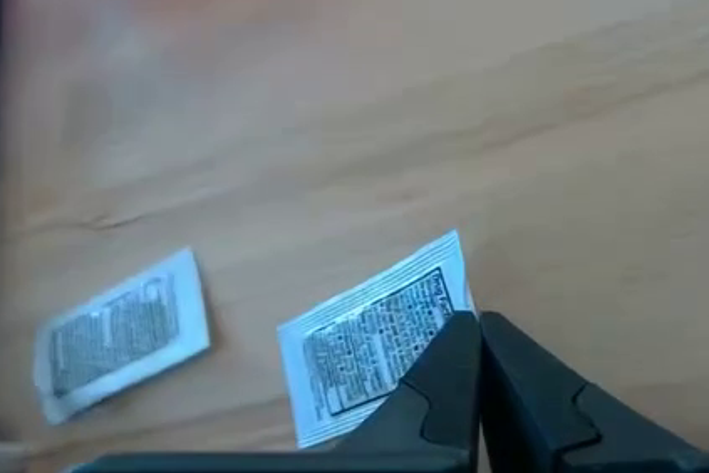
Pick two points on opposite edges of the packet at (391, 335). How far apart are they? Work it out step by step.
Physical span ≈ 5.3 cm
Endpoints: (288, 393), (469, 293)
Span in the image = √((469 − 288)² + (393 − 293)²) = 207 px
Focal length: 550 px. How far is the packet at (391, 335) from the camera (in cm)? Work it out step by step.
Depth = focal length × physical span ÷ span in the image = 550 × 5.3 ÷ 207 = 14.1 cm
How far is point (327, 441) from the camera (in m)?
0.13
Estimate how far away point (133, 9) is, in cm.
18.6
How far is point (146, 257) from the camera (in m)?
0.16
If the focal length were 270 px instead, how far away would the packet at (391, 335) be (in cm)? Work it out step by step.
Depth = focal length × physical span ÷ span in the image = 270 × 5.3 ÷ 207 = 6.9 cm
